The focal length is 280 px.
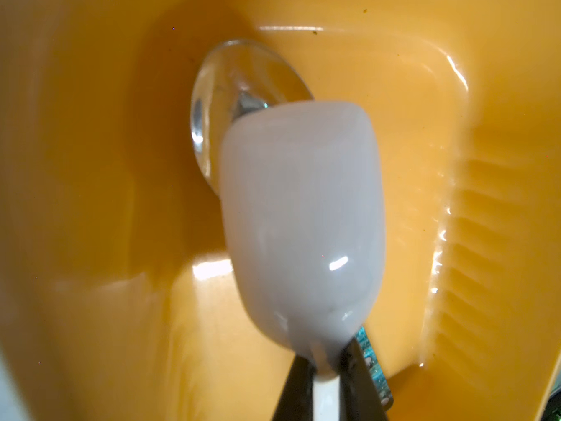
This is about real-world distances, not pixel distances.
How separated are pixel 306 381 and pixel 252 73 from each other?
8.4cm

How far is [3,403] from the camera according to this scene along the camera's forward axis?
118mm

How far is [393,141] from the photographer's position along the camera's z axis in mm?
121

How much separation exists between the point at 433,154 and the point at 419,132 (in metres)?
0.016

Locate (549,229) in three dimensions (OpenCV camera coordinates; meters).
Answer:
(0.114, 0.008, 0.103)

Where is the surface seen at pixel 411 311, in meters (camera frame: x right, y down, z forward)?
(0.083, 0.059, 0.170)

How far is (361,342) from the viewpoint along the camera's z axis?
0.506 feet

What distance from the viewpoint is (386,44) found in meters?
0.104

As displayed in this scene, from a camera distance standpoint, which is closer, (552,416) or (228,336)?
(228,336)

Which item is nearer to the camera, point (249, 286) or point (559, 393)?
point (249, 286)

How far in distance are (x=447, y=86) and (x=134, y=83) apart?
126 millimetres

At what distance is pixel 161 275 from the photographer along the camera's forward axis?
4.52 inches

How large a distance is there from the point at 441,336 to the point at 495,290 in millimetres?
54

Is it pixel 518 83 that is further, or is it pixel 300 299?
pixel 518 83

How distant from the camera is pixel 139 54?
0.278 ft

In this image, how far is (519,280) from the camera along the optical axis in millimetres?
119

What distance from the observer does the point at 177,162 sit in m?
0.101

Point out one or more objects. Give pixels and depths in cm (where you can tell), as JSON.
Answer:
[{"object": "yellow storage box", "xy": [534, 117], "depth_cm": 9.7}, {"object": "white ceramic spoon", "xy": [303, 213]}]
